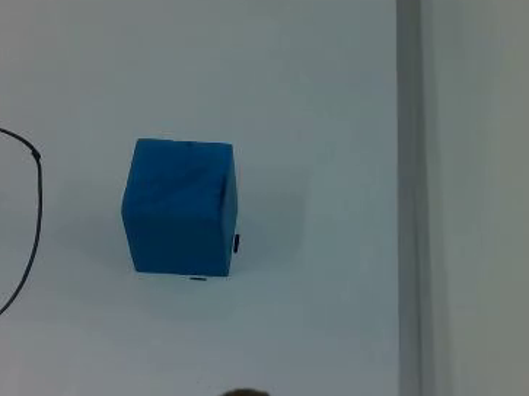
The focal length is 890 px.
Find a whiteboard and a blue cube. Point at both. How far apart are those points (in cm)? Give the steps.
Whiteboard: at (88, 53), depth ~ 57.5 cm
Blue cube: at (178, 201), depth ~ 42.9 cm
Difference across the image ~ 12.6 cm
Depth difference = 57.5 - 42.9 = 14.6 cm
Distance = sqrt(difference across the image**2 + depth difference**2) = sqrt(12.6**2 + 14.6**2) = 19.3 cm
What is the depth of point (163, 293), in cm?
45.5
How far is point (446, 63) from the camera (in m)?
0.575
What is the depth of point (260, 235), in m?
0.480
